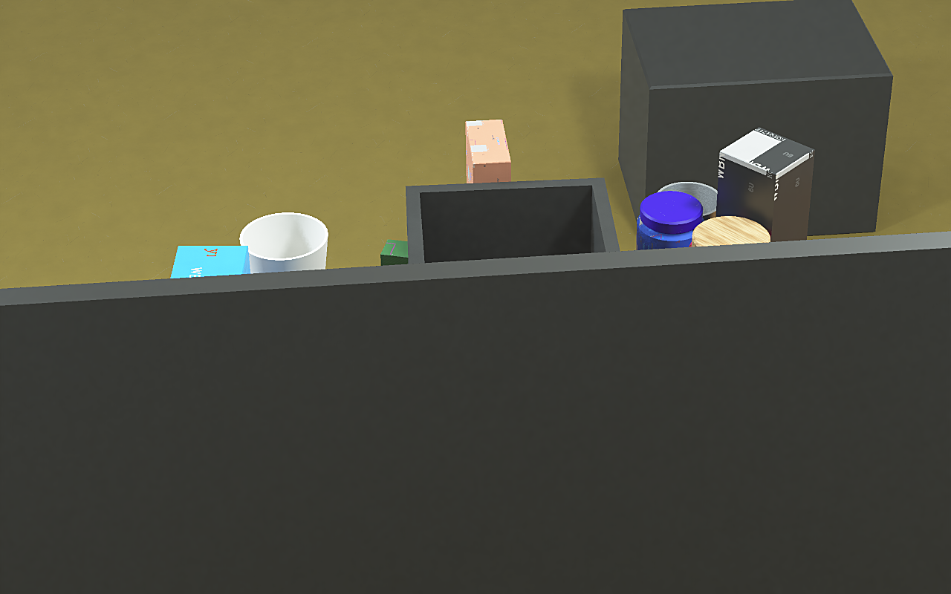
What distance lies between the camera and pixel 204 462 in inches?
56.04

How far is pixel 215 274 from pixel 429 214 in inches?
9.39

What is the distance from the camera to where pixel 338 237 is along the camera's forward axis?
374.9 centimetres

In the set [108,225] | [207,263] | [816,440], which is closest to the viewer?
[816,440]

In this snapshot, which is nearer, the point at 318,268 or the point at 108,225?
the point at 318,268

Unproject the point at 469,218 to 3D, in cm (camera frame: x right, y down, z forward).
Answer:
(-0.6, -7.9, 206.3)

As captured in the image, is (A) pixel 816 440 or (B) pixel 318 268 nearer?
(A) pixel 816 440

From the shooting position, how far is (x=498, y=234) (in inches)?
81.70

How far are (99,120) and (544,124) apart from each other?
2.938 ft

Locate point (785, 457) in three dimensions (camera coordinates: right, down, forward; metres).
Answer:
(0.222, 0.115, 1.468)

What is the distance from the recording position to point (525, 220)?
6.785 feet

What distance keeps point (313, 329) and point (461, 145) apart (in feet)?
8.765

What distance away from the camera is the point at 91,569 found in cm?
146.9

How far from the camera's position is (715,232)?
2.037m

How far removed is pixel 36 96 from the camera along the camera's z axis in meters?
4.205

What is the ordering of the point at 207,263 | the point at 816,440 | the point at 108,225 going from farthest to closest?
the point at 108,225, the point at 207,263, the point at 816,440

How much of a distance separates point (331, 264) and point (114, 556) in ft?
7.294

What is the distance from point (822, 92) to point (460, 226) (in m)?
1.639

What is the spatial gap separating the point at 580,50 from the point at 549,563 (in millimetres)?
2934

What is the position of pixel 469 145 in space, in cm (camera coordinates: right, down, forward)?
(-0.6, -15.4, 207.8)

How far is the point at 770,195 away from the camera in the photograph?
203.3 centimetres

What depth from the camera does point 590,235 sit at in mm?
2083
